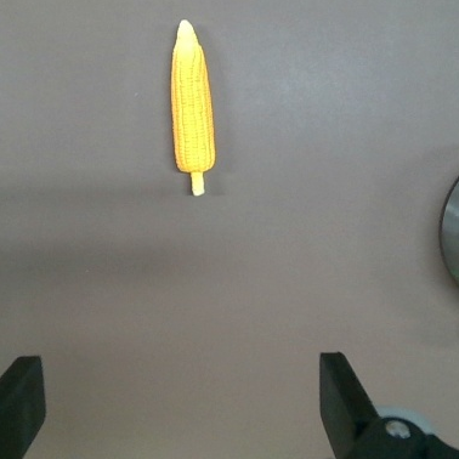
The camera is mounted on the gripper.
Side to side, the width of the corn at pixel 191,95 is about 46 mm.
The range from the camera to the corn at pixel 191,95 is 550 mm.
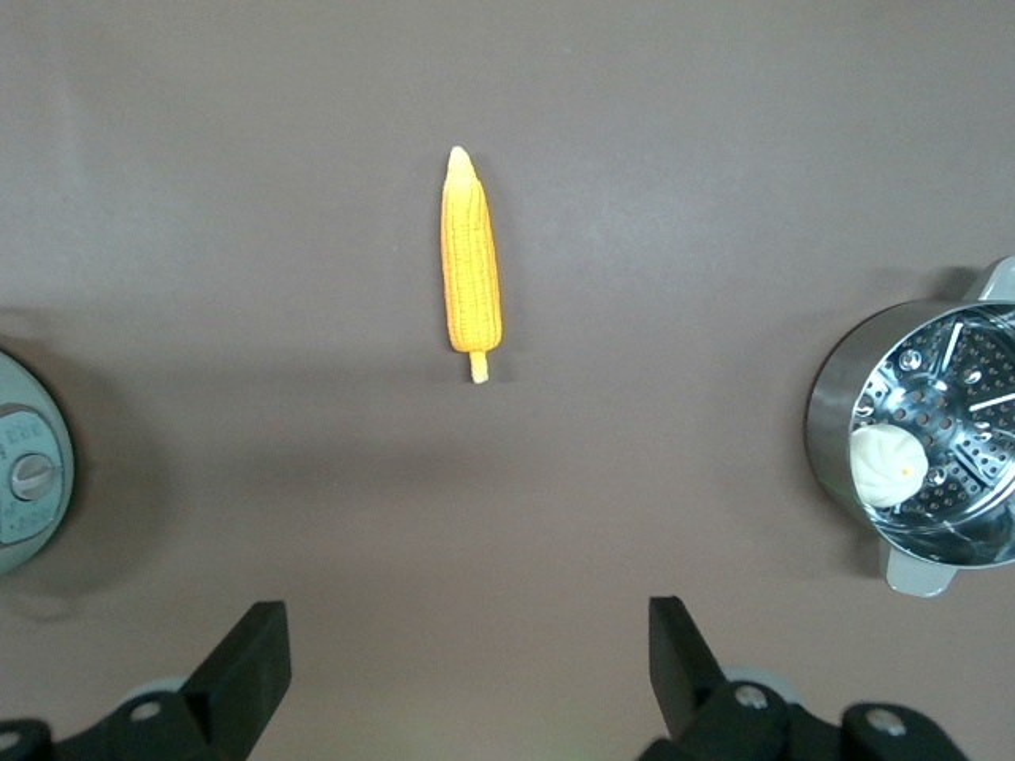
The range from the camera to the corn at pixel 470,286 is 537 mm.
